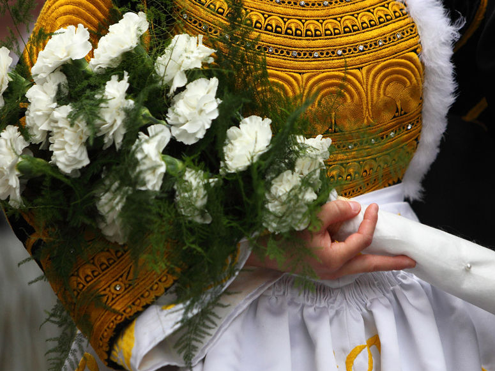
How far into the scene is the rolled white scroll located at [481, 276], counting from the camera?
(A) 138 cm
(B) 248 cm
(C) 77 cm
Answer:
C
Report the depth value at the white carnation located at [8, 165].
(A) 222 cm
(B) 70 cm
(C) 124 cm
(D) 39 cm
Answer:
B
